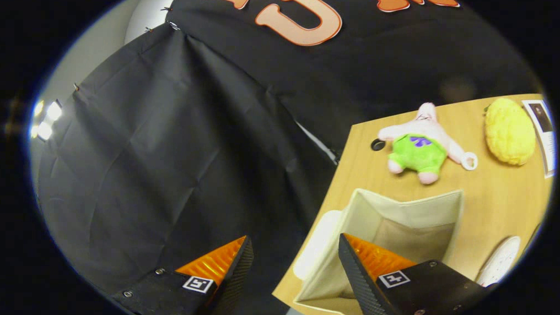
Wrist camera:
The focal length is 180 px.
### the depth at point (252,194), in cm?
About 77.3 centimeters

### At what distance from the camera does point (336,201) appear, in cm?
About 54.0 centimeters

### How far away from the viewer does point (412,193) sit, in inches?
About 13.3 inches

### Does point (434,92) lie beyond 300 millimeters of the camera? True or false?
True

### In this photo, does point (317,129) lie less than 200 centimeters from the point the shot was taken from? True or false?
True

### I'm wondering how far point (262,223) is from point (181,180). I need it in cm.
About 41.3 centimeters

